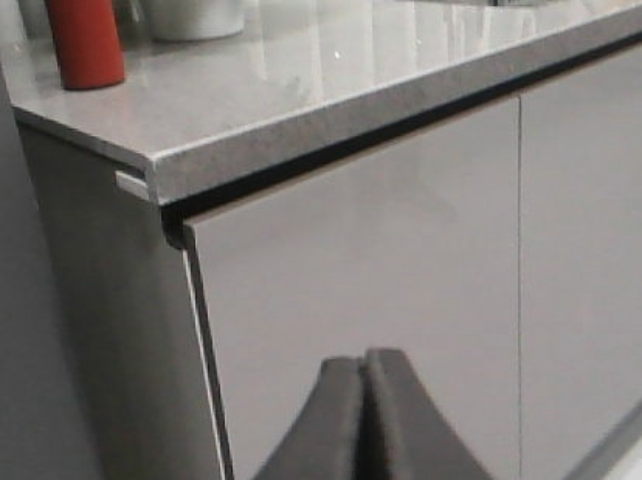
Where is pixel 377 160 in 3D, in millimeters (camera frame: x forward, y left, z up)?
(777, -58, 82)

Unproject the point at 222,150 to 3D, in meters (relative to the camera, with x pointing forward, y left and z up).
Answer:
(0.644, 0.083, 0.076)

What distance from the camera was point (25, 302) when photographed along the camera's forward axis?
2.214 feet

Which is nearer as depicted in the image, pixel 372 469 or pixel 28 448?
pixel 372 469

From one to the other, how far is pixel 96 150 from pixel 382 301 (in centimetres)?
34.8

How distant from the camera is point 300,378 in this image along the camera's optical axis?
0.790 metres

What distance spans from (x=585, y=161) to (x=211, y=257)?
0.637 metres

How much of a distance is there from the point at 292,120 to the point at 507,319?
506 millimetres

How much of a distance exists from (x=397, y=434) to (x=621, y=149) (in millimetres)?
1157

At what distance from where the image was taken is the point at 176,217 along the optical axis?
66.0 cm

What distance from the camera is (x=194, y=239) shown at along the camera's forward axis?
0.653m

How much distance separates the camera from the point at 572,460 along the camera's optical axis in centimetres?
129.8

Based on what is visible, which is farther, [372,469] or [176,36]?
[176,36]

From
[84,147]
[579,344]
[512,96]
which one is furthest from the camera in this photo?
[579,344]

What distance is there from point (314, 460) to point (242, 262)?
61.7 centimetres

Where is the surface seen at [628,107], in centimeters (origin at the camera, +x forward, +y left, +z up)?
(112.3, -46.7, 20.1)

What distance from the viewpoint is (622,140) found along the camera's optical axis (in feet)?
3.733

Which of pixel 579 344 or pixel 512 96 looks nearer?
pixel 512 96

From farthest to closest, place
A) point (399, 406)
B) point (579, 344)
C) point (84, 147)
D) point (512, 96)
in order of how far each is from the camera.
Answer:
point (579, 344) → point (512, 96) → point (84, 147) → point (399, 406)

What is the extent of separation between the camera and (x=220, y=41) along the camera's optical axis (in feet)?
3.383

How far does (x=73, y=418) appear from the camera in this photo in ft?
2.421

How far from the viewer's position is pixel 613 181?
114.8cm

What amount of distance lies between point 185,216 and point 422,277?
0.330 m
